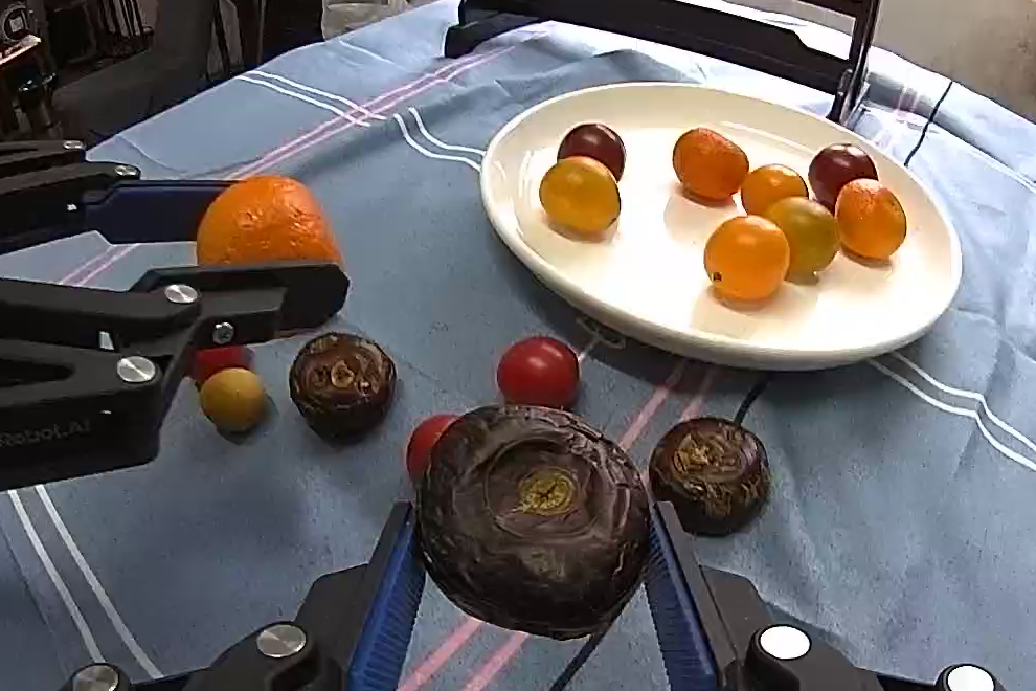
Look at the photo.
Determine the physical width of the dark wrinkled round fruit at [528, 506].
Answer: 4.2cm
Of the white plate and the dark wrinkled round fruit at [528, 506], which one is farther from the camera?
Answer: the white plate
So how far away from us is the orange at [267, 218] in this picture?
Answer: 15.0cm
